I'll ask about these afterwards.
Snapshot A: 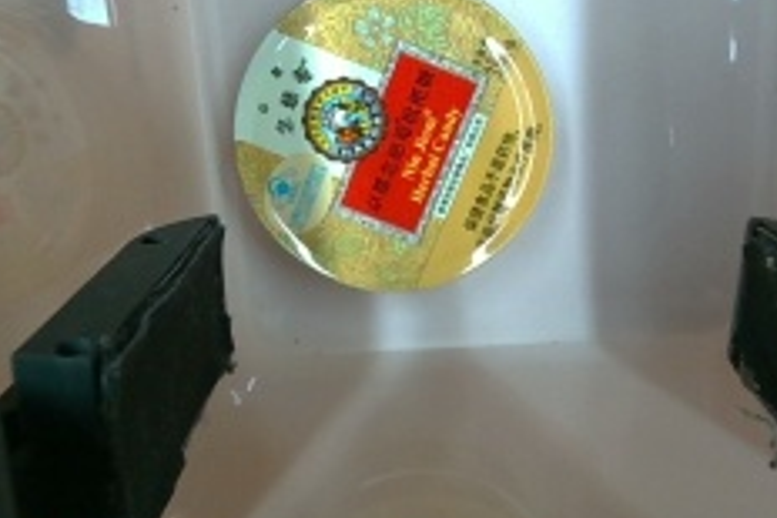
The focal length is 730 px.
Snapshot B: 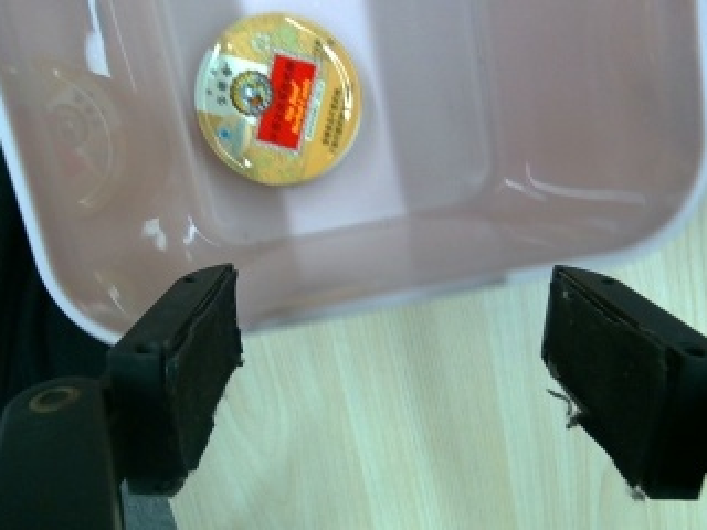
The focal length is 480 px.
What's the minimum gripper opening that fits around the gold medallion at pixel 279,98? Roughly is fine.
About 7 centimetres

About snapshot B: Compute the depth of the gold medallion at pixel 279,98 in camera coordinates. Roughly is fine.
About 20 centimetres

